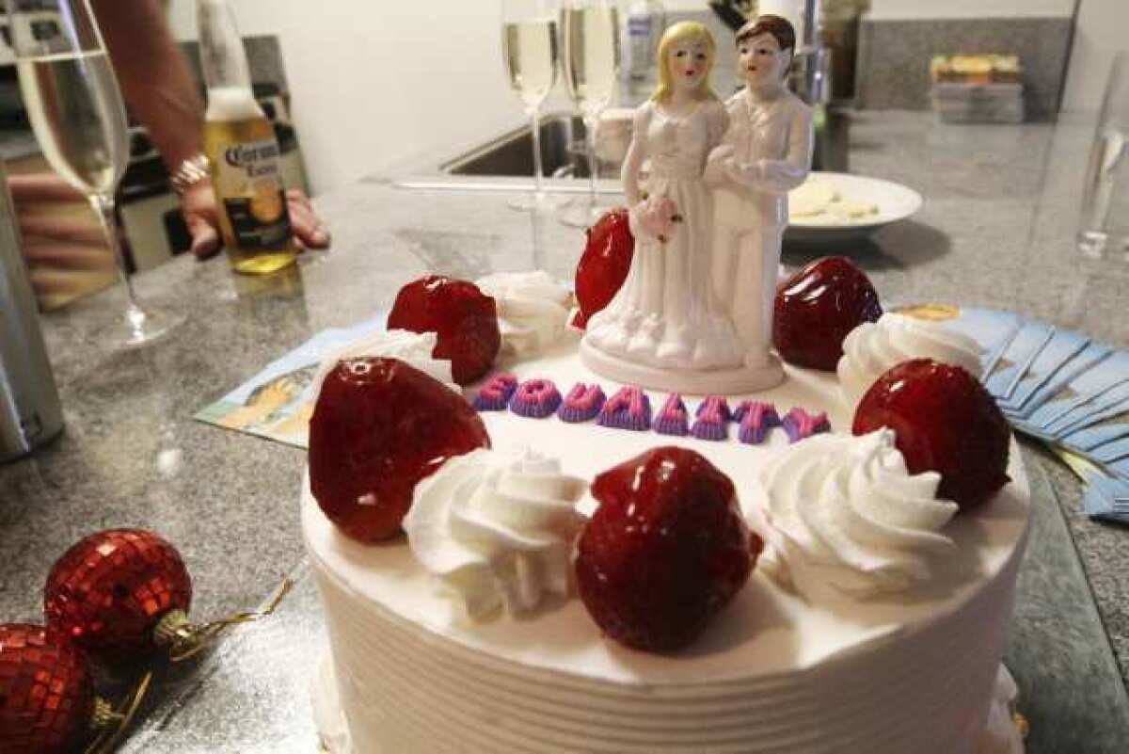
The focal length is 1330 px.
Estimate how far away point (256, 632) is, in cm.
41.0
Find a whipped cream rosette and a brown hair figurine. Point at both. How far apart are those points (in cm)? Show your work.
Whipped cream rosette: pixel (850, 517), depth ≈ 31.3 cm
Brown hair figurine: pixel (758, 185), depth ≈ 36.3 cm
Gap across the image ≈ 8.7 cm
Depth gap = 36.3 - 31.3 = 5.0 cm
Straight-line distance = √(gap across the image² + depth gap²) = √(8.7² + 5.0²) = 10.0 cm
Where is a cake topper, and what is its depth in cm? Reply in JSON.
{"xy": [685, 216], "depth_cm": 37.9}
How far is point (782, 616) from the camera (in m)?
0.306
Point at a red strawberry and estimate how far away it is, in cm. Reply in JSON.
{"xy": [661, 550], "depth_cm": 29.2}
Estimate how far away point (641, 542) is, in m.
0.293
